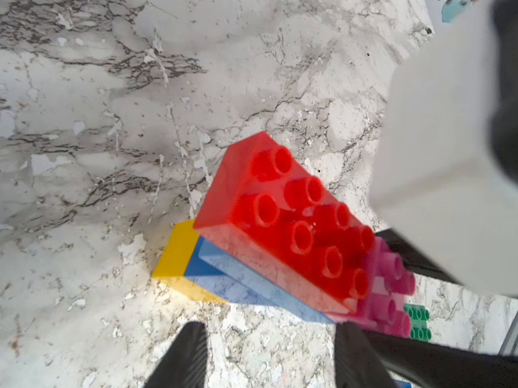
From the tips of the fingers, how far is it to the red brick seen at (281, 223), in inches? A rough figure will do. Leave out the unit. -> 1
